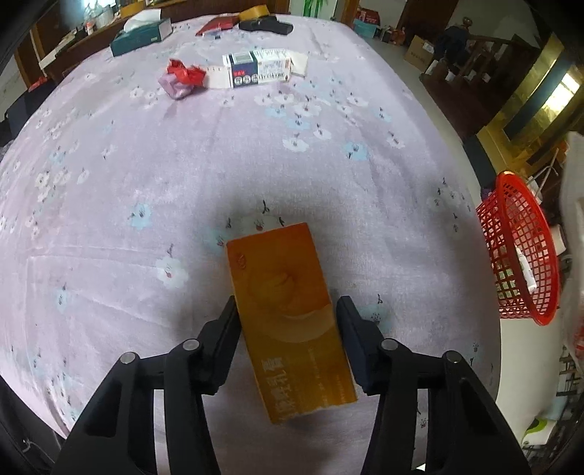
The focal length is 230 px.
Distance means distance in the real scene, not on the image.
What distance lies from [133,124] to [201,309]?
216 mm

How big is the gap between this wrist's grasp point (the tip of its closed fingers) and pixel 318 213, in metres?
0.063

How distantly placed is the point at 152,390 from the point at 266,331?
0.194ft

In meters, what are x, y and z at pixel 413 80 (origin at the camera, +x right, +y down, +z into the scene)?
(1.460, -1.923, 1.836)

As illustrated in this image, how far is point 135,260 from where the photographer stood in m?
0.130

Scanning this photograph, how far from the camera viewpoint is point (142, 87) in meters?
0.207

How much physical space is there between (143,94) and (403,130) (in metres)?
0.328

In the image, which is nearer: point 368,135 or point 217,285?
point 217,285

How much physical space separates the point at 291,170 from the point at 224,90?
0.470 feet

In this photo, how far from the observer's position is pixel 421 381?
0.061 metres

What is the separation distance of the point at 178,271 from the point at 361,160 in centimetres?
16.6

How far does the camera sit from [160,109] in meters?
0.188

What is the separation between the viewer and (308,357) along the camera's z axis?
0.304ft

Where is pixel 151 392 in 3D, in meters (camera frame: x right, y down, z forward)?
(-0.055, 0.059, 0.061)

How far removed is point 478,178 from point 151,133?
2.084m

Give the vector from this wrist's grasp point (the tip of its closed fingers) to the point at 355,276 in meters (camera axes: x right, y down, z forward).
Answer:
(0.042, -0.013, 0.008)

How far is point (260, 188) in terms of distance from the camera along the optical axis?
0.519 feet

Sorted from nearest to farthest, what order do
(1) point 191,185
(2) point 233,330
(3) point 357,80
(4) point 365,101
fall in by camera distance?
(2) point 233,330, (1) point 191,185, (4) point 365,101, (3) point 357,80

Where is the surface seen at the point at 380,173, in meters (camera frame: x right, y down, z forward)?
(0.076, -0.059, 0.174)

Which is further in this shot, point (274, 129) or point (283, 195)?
point (274, 129)

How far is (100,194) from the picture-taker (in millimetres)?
145

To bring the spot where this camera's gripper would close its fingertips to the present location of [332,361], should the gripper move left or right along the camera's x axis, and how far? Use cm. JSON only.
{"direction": "right", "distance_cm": 2.0}

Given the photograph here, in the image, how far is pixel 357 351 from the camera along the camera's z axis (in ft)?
0.259

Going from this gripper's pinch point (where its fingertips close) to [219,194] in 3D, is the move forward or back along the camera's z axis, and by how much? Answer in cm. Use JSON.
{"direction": "forward", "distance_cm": 2.3}

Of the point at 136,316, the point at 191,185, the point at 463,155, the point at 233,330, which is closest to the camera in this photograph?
the point at 233,330

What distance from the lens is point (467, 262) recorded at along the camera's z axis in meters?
0.147

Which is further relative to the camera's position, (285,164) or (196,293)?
(285,164)
